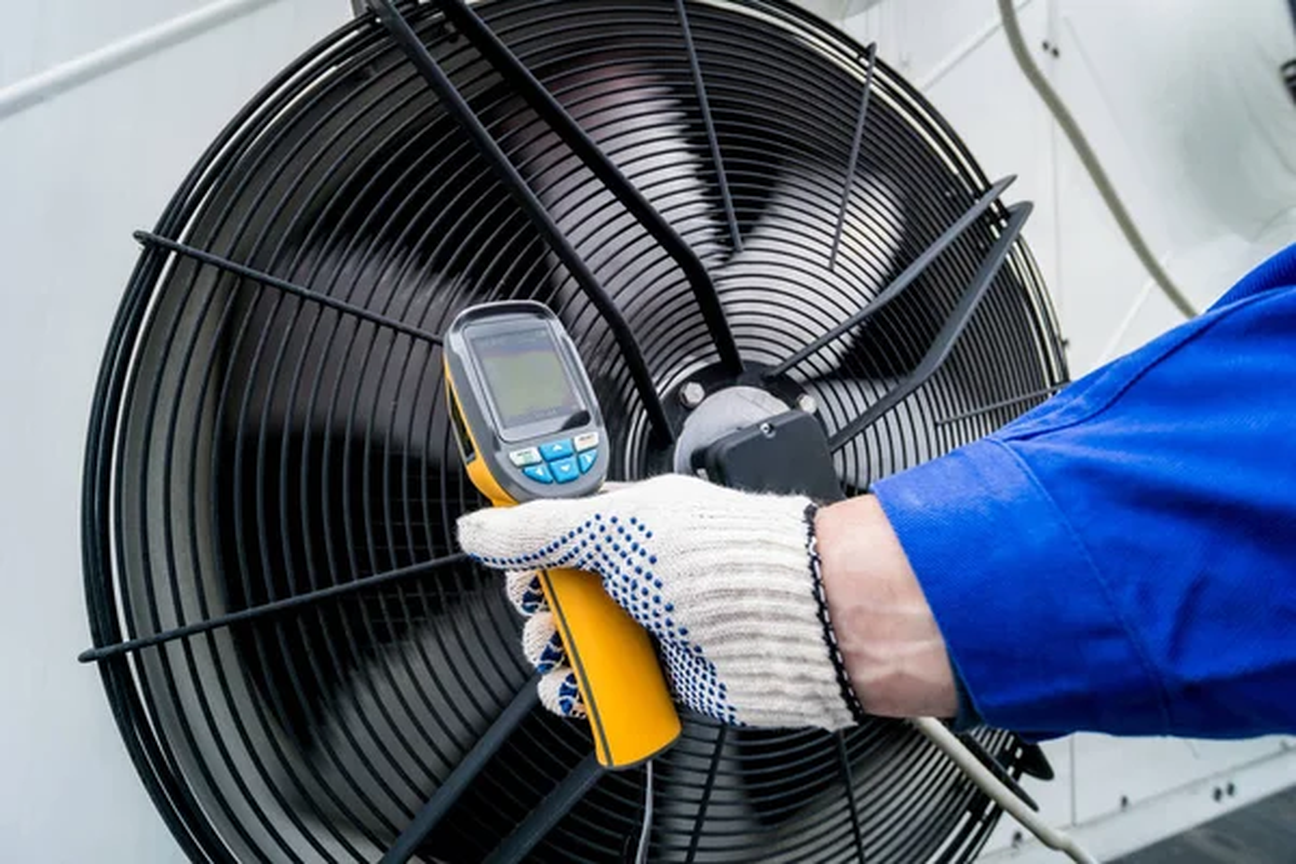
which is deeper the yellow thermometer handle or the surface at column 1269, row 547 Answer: the yellow thermometer handle
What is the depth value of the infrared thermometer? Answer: 16.7 inches
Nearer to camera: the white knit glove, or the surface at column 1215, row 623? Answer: the surface at column 1215, row 623
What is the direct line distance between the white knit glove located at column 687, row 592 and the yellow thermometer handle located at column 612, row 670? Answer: 2.0 inches
